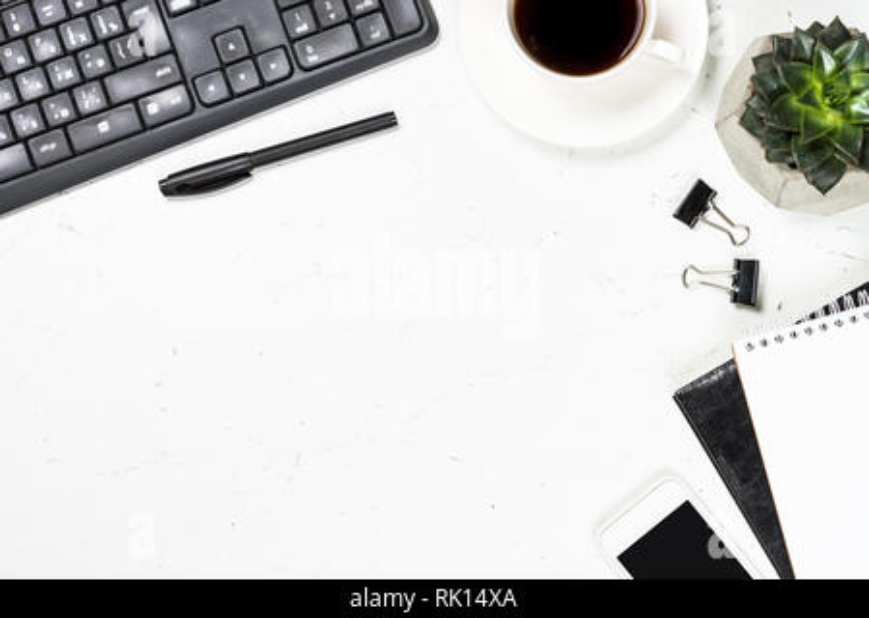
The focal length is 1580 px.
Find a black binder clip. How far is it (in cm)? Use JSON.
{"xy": [701, 211], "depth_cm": 91.8}
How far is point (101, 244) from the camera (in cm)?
94.1
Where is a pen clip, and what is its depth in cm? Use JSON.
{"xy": [209, 176], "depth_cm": 92.2}
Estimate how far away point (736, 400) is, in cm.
91.8
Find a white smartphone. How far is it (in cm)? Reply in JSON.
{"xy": [671, 539], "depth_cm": 93.8}
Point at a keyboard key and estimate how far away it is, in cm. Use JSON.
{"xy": [143, 80], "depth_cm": 90.0}
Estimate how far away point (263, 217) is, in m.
0.94
